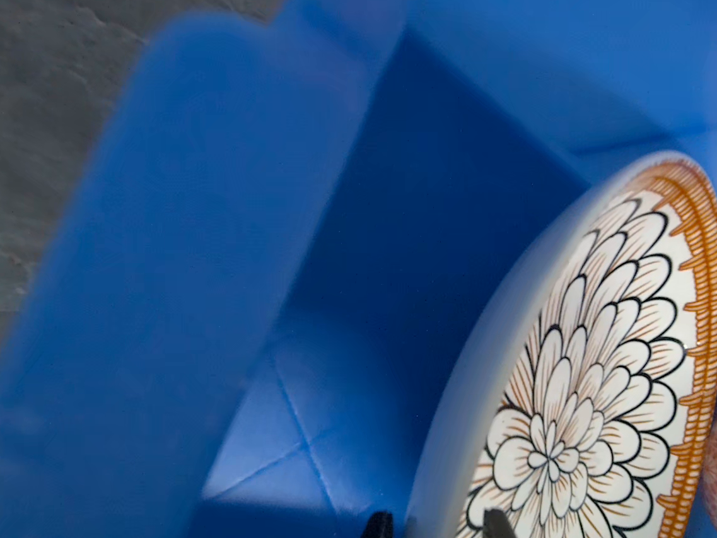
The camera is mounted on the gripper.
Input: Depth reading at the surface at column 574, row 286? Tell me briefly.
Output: 13.1cm or so.
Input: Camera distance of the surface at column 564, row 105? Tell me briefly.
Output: It's roughly 13.6cm from the lens.
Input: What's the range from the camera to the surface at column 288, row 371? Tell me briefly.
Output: The depth is 14.2cm.
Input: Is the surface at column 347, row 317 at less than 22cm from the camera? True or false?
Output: True.
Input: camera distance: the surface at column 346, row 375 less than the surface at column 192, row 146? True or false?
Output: False.
